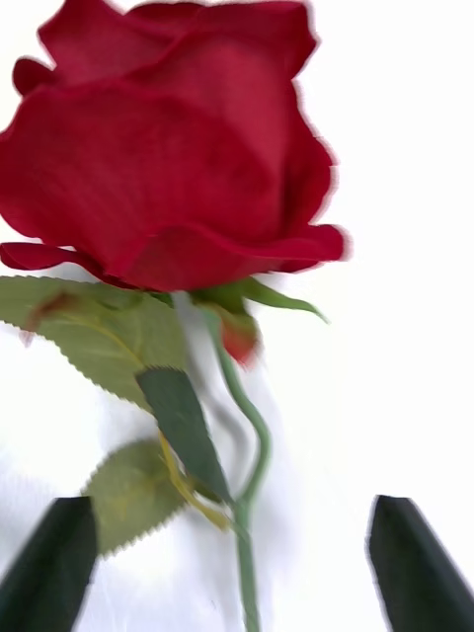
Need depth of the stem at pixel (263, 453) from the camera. Roughly 14.6 centimeters.
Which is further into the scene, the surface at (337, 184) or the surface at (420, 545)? The farther one is the surface at (337, 184).
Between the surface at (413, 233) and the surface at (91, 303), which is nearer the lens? The surface at (91, 303) is closer.
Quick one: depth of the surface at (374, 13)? Its depth is about 14.3 centimeters.
